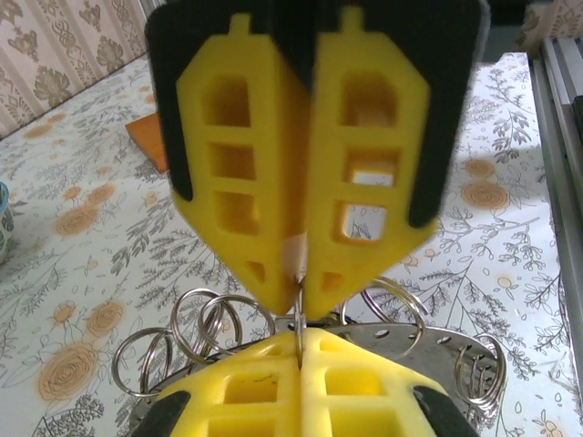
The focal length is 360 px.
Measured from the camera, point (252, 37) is 63 mm away.
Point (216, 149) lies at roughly 74 mm from the camera.
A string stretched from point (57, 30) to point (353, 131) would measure 730 mm.
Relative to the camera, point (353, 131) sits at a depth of 64 mm.
